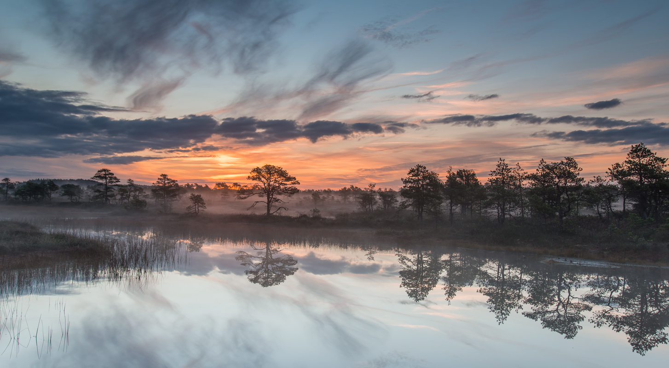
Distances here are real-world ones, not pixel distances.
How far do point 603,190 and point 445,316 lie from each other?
2573 centimetres

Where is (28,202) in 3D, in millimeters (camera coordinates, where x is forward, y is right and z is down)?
(59562, -59593, 3632)

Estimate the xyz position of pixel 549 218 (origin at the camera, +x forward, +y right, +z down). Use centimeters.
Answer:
(2870, 2016, 322)

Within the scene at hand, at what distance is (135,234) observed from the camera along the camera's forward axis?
92.1ft

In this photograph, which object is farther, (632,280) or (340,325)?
(632,280)

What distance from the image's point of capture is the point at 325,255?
21484 millimetres

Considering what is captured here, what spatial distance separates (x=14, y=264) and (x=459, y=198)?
40.0 m

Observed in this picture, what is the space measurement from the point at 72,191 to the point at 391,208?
2547 inches

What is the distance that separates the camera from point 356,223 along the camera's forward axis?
40219 mm

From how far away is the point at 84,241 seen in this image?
18.2 metres

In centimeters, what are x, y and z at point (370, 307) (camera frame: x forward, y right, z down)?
(1064, 124, 430)

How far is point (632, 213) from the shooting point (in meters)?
23.9

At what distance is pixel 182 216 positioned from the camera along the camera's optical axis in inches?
1832

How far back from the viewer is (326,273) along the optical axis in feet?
52.1

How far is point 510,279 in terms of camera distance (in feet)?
50.2

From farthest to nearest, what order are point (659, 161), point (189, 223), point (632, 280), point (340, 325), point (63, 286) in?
point (189, 223) → point (659, 161) → point (632, 280) → point (63, 286) → point (340, 325)

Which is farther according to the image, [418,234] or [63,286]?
[418,234]

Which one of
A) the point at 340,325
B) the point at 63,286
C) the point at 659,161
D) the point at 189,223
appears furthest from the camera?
the point at 189,223

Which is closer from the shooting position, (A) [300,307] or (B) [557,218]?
(A) [300,307]

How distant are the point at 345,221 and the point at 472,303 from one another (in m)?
30.1

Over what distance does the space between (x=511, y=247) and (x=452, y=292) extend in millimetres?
14153

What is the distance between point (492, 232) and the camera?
27703 mm

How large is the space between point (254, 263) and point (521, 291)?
13.6 metres
